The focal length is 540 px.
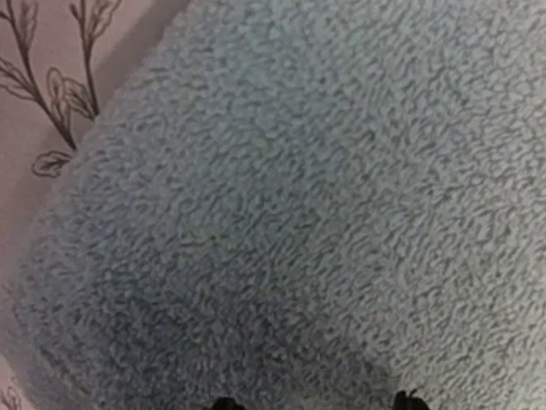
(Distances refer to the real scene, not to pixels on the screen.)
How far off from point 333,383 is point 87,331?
5.2 centimetres

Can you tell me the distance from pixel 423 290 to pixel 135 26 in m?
0.07

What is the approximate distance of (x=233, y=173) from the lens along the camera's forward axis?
94 millimetres

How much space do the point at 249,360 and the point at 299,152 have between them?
4.3cm

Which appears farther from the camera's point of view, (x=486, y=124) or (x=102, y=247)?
(x=102, y=247)

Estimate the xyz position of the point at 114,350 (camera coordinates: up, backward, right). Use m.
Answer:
(-0.031, -0.110, -0.034)

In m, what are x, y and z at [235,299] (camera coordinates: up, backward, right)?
(-0.018, -0.101, -0.007)

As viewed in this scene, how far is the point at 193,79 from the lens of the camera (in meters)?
0.09

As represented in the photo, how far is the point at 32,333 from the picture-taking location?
113 mm

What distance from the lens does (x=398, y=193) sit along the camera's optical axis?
3.51 inches

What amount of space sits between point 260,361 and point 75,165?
0.05 metres

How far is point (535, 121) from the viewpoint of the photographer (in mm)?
80

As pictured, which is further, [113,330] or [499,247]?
[113,330]

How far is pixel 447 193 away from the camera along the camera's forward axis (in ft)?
0.29

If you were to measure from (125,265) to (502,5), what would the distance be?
0.08 meters

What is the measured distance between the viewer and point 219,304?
0.336 feet

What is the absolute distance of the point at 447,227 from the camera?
8.9 cm

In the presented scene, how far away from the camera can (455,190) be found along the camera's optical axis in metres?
0.09

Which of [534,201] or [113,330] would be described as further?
[113,330]

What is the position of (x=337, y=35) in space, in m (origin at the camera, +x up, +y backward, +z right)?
(0.027, -0.083, 0.010)

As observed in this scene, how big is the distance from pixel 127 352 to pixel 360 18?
3.18 inches
